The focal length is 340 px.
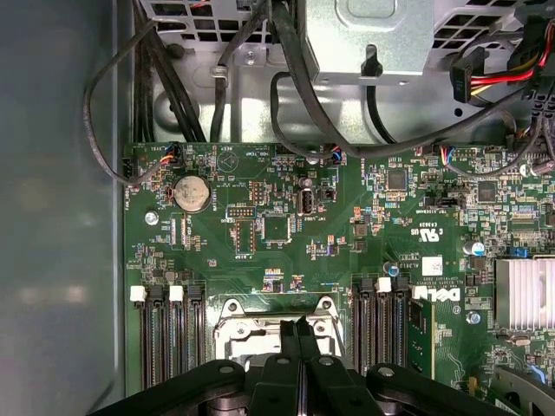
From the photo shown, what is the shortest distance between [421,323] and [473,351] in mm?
57

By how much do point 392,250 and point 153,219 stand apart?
0.469 ft

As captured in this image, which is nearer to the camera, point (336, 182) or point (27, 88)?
point (27, 88)

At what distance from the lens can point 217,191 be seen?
20.2cm

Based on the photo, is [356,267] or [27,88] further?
[356,267]

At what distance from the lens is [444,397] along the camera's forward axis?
95 mm

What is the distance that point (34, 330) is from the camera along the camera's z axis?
0.120 metres

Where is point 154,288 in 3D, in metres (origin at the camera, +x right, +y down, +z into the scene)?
(-0.064, 0.039, 0.182)

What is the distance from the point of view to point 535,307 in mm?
201

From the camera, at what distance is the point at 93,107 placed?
0.539 feet

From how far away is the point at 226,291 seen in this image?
0.202 m

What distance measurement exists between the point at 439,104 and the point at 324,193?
10.3 cm

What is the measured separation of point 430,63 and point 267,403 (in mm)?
228

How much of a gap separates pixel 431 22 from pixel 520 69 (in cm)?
6.2

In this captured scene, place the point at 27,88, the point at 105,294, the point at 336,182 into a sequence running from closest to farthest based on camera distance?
the point at 27,88 → the point at 105,294 → the point at 336,182

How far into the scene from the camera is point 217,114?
0.213 meters

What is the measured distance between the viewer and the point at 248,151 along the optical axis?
0.666 ft

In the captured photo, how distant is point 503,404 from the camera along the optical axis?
0.179 metres

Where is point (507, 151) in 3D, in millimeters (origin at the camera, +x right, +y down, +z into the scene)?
(144, -40, 212)

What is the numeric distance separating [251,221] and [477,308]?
151mm

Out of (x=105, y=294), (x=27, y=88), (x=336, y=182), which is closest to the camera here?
(x=27, y=88)

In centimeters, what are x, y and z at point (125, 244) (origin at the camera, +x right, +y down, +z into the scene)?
(-8.7, 1.7, 19.8)

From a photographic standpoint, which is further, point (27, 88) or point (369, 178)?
point (369, 178)
